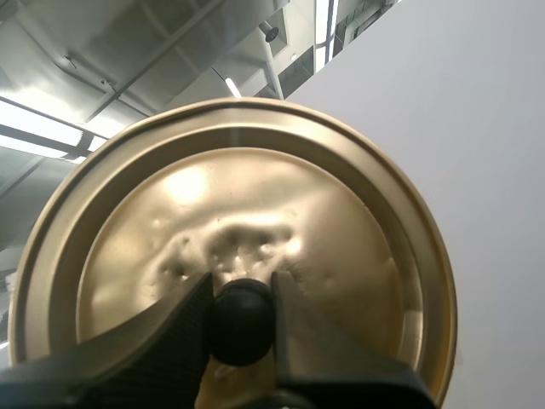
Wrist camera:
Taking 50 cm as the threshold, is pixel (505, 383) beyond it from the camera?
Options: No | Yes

No

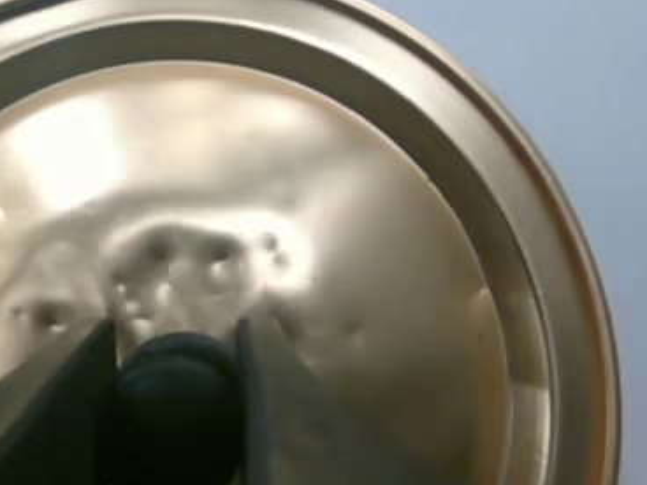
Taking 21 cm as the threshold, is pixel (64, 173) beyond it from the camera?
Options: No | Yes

No

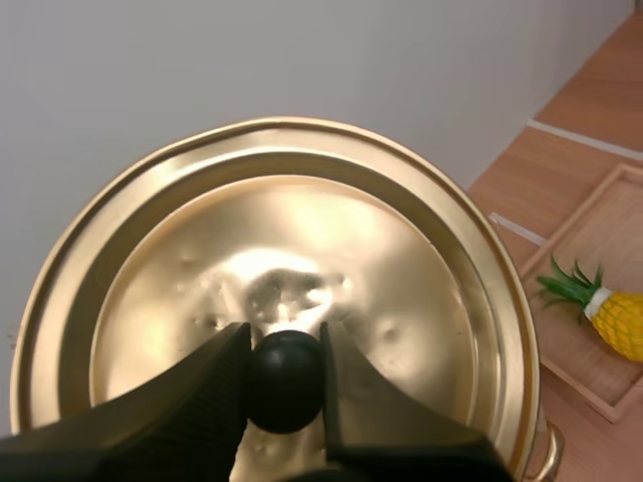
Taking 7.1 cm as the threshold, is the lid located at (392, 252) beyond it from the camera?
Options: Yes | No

Yes

